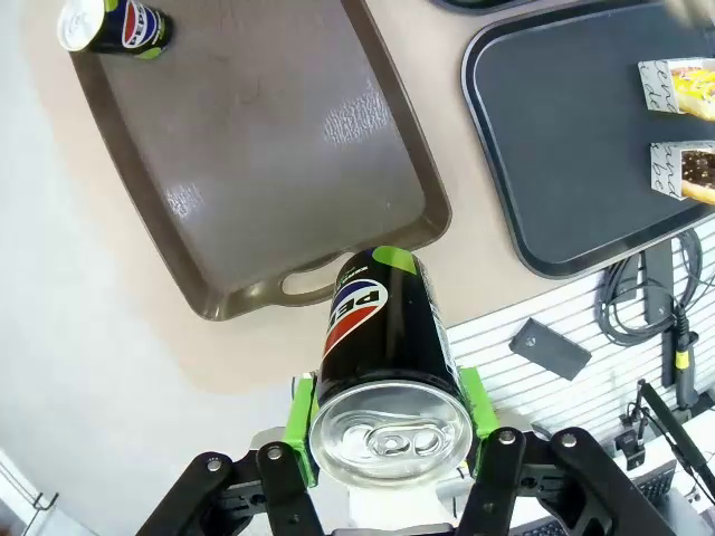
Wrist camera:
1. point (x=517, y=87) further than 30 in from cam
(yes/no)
no
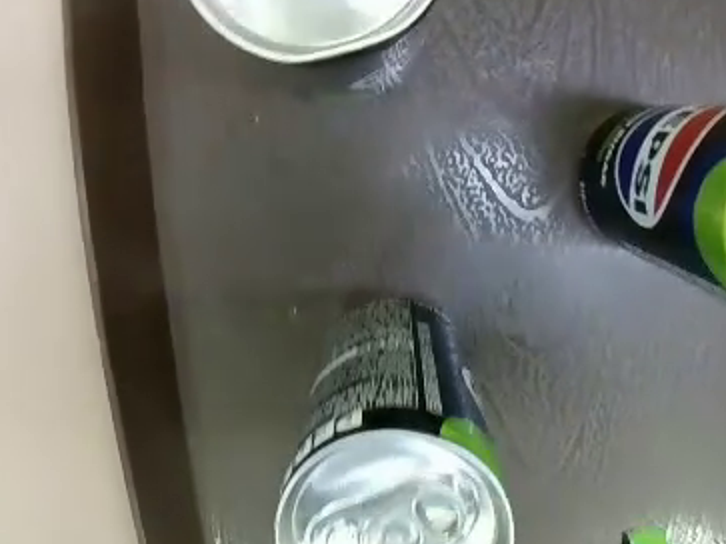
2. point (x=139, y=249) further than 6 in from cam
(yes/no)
yes
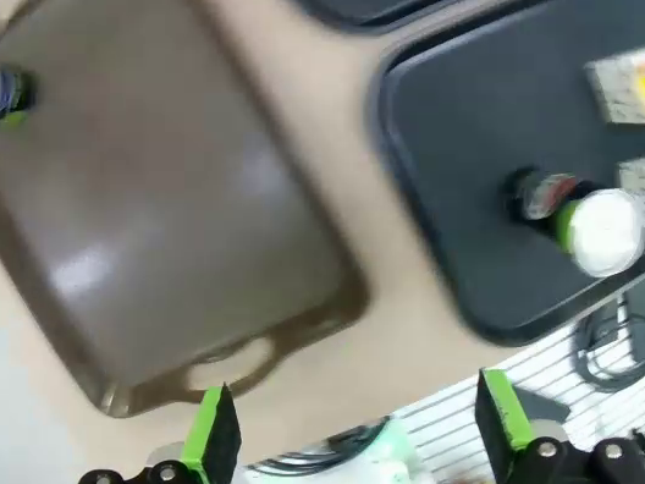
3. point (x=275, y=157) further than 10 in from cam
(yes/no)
yes
